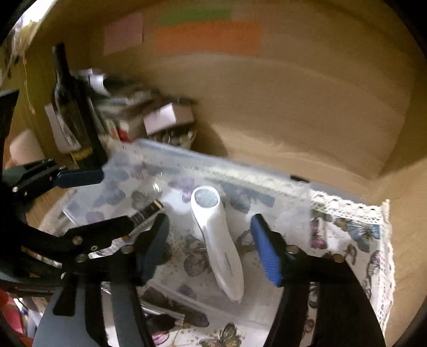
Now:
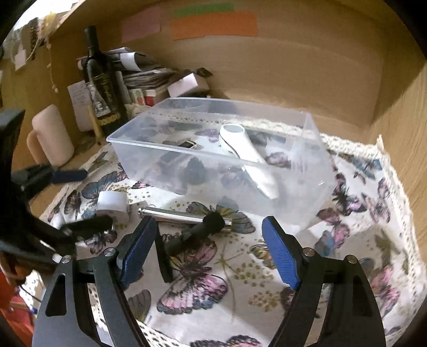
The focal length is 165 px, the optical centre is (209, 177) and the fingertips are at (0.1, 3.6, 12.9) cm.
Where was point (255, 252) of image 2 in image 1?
[204, 344]
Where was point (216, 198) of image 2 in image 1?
[175, 285]
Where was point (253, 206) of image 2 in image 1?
[212, 300]
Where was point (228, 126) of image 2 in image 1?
[201, 193]
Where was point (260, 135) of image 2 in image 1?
[244, 195]
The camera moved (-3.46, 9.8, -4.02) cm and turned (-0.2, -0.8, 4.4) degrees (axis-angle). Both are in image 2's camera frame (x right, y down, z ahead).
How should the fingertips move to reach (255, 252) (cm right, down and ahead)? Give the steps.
Match in image 1: (204, 344)
Lens distortion: too large to triangulate
Depth ≈ 14.2 cm
Right of the camera ≈ 4.4 cm
Down from the camera ≈ 7.2 cm
From the fingertips = (right, down, depth) - fingertips = (4.4, 7.2, 14.2) - (0.1, 3.6, 12.9) = (4.3, 3.6, 1.3) cm
Between the fingers? no
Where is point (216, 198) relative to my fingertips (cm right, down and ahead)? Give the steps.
Match in image 1: (175, 285)
Lens distortion: too large to triangulate
Depth ≈ 17.9 cm
Right of the camera = (x - centre x) * depth / focal length = (216 - 209) * 17.9 / 165 = 0.8 cm
Down from the camera = (y - centre y) * depth / focal length = (198 - 177) * 17.9 / 165 = 2.3 cm
From the fingertips = (right, down, depth) - fingertips = (0.8, 2.3, 17.9) - (0.1, 3.6, 12.9) = (0.7, -1.3, 5.0) cm
Between the fingers? no
